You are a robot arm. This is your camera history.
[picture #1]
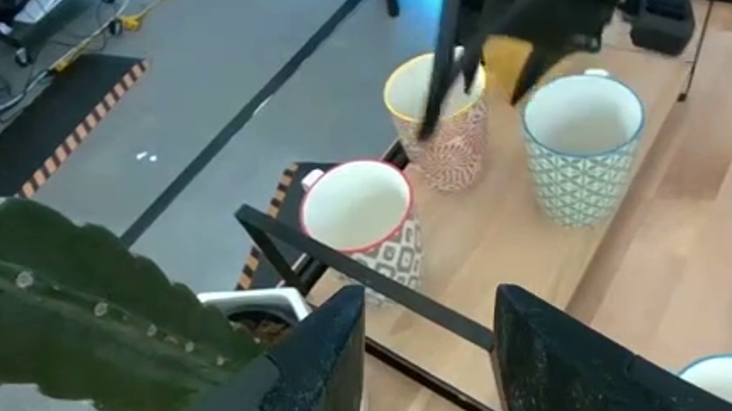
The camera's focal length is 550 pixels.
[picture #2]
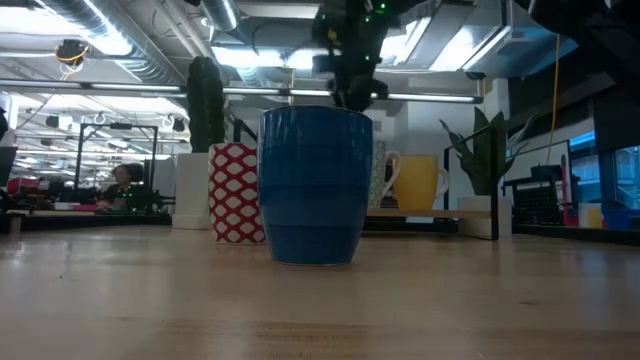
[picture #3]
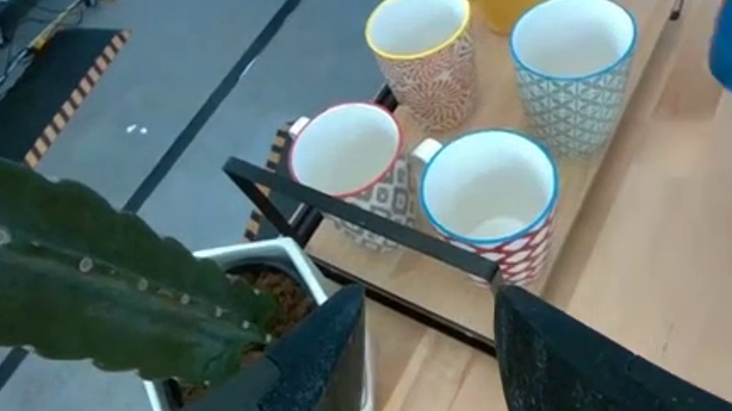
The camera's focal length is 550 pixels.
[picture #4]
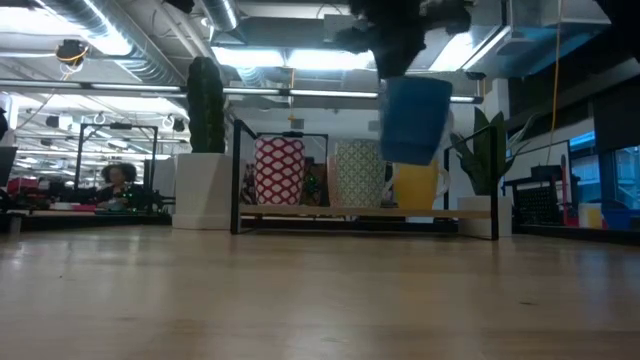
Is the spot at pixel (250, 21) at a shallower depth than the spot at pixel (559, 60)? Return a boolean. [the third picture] false
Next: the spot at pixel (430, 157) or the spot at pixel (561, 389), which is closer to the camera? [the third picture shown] the spot at pixel (561, 389)
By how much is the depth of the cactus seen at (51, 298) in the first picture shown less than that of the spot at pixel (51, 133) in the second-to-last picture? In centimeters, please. 209.7 cm
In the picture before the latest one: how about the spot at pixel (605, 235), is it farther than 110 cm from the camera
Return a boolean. false
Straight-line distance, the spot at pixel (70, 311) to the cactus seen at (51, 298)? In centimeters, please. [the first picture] about 1.1 cm
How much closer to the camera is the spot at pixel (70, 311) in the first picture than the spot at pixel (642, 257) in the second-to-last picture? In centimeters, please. 23.0 cm
